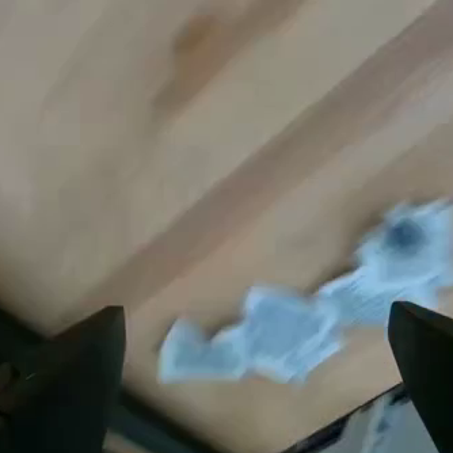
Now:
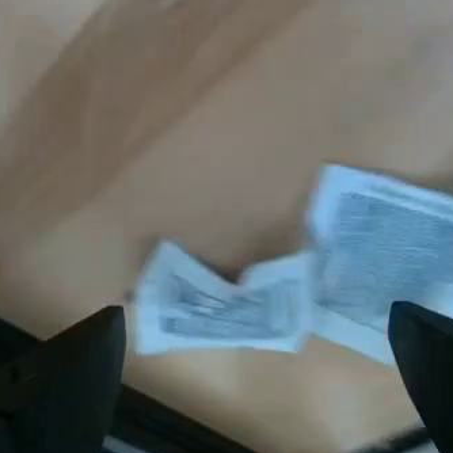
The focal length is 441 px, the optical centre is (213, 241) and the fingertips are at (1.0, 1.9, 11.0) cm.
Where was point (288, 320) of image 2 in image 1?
[236, 361]
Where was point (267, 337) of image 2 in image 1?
[226, 370]
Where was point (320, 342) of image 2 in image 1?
[254, 374]
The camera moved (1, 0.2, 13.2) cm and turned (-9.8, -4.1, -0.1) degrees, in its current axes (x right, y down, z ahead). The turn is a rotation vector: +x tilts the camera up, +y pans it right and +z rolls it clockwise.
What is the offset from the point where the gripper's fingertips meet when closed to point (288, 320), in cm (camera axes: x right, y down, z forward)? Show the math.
In image 1: (236, 361)
Lens distortion: small
With the camera's turn undone = (236, 361) rotated by (9.8, 4.1, 0.1) degrees = (267, 283)
Parallax in y = 283 - 320 = -37 px
Pixels from centre = 283 - 241 = 42 px
Depth = (focal length * move down - pixels from centre * move ahead) / parallax = (441 * 0.2 - 42 * 13.2) / (-37) = (88.2 - 554.4) / (-37) = -466.2 / (-37) = 12.6 cm
Right of the camera = (x - centre x) * depth / focal length = (288 - 213) * 12.6 / 441 = 2.1 cm
Down from the camera = (y - centre y) * depth / focal length = (320 - 241) * 12.6 / 441 = 2.3 cm
From the fingertips = (right, down, depth) - fingertips = (2.1, 2.3, 12.6) - (1.0, 1.9, 11.0) = (1.1, 0.4, 1.6) cm
Between the fingers? maybe
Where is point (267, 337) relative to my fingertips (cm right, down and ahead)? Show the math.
In image 1: (226, 370)
Lens distortion: small
With the camera's turn undone = (226, 370) rotated by (9.8, 4.1, 0.1) degrees = (257, 292)
Parallax in y = 292 - 337 = -45 px
Pixels from centre = 292 - 241 = 51 px
Depth = (focal length * move down - pixels from centre * move ahead) / parallax = (441 * 0.2 - 51 * 13.2) / (-45) = (88.2 - 673.2) / (-45) = -585 / (-45) = 13.0 cm
Right of the camera = (x - centre x) * depth / focal length = (267 - 213) * 13.0 / 441 = 1.6 cm
Down from the camera = (y - centre y) * depth / focal length = (337 - 241) * 13.0 / 441 = 2.8 cm
From the fingertips = (right, down, depth) - fingertips = (1.6, 2.8, 13.0) - (1.0, 1.9, 11.0) = (0.6, 0.9, 2.0) cm
Between the fingers? no
